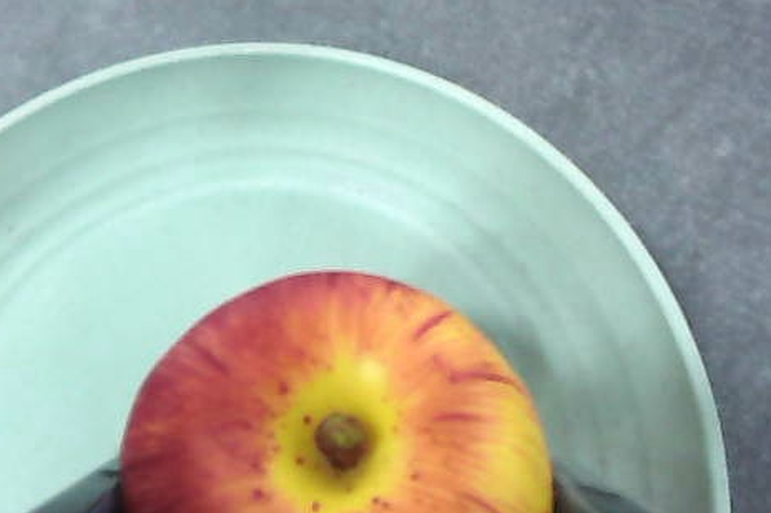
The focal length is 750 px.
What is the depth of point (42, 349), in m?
0.19
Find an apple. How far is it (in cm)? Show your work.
Location: (336, 477)
Endpoints: (123, 502), (548, 465)
Apparent size = √((548 - 123)² + (502 - 465)²) = 427 px
Real size ≈ 6.3 cm
Distance from the camera = focal length × real size / apparent size = 750 × 6.3 / 427 = 11.1 cm
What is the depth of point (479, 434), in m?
0.11
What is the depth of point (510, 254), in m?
0.18
